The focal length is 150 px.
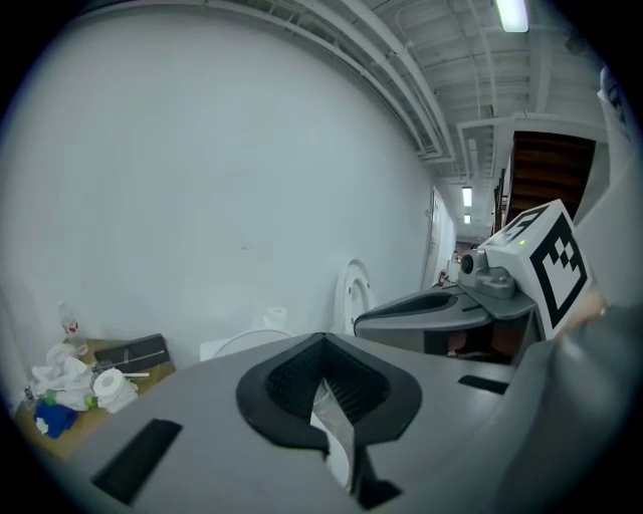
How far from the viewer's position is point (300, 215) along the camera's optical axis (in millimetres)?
783

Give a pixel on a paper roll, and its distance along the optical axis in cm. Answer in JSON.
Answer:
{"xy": [277, 319], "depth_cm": 52.7}

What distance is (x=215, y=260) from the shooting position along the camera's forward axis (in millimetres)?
555

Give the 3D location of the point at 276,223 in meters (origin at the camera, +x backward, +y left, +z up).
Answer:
(-0.706, 0.222, 0.167)

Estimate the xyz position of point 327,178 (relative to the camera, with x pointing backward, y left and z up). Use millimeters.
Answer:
(-847, -26, 479)

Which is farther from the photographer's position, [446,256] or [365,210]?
[446,256]

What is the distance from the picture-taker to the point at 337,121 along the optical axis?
0.81 m

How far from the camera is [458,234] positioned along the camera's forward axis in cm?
518.1

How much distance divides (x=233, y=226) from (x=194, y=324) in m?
0.47

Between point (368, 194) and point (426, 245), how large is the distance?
1.90 meters

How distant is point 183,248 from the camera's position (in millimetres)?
466

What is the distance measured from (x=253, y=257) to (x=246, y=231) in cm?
12.3

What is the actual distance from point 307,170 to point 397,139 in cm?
135.8

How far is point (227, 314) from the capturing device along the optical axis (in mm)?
611

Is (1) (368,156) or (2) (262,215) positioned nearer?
(2) (262,215)

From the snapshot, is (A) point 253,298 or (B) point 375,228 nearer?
(A) point 253,298

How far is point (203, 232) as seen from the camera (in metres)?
0.51

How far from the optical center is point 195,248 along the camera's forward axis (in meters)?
0.50
